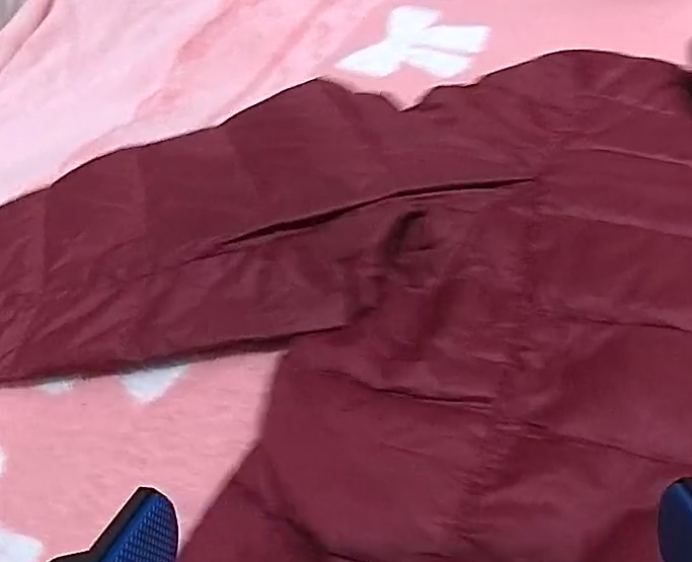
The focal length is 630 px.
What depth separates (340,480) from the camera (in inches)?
7.37

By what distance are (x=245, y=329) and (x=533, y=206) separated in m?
0.137

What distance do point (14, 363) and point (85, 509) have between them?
85 millimetres

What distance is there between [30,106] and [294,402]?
0.398 meters

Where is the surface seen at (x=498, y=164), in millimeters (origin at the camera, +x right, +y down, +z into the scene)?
(73, -57, 293)

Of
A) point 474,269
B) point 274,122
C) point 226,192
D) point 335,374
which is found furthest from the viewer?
point 274,122

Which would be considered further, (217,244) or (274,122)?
(274,122)

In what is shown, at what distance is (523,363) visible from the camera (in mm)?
211

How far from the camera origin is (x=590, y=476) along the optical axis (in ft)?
0.568

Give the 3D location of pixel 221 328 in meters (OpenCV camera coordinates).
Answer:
(-0.050, 0.018, 0.244)

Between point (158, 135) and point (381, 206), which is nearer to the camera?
point (381, 206)

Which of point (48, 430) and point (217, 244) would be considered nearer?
point (48, 430)

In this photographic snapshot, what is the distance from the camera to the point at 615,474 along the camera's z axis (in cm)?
17.1

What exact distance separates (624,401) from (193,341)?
0.532 ft

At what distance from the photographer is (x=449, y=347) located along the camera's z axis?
8.61 inches

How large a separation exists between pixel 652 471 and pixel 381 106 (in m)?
0.238

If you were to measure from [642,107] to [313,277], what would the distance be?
0.218 metres

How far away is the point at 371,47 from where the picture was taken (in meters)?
0.455

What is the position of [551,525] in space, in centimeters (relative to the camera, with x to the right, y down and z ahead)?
(5.9, 7.1, 16.4)

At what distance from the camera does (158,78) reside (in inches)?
18.01

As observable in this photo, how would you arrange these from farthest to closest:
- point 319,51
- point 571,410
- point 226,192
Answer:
point 319,51 → point 226,192 → point 571,410

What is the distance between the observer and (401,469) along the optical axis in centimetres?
18.7

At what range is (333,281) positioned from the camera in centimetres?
24.6
